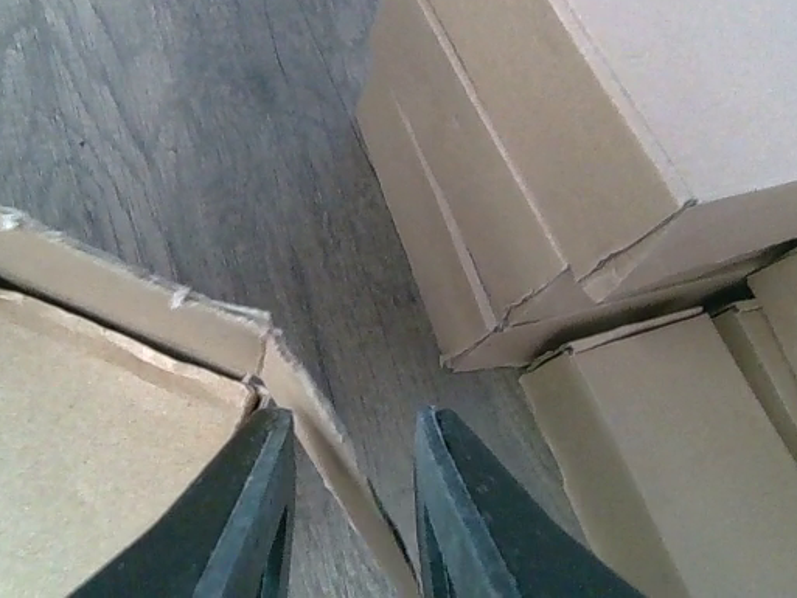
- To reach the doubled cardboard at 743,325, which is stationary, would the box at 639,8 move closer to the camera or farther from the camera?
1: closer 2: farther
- 2
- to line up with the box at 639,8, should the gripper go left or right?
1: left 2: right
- 2
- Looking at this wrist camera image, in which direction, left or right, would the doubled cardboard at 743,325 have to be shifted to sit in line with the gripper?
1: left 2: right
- 1
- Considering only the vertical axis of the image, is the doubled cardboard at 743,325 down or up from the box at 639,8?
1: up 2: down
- 2
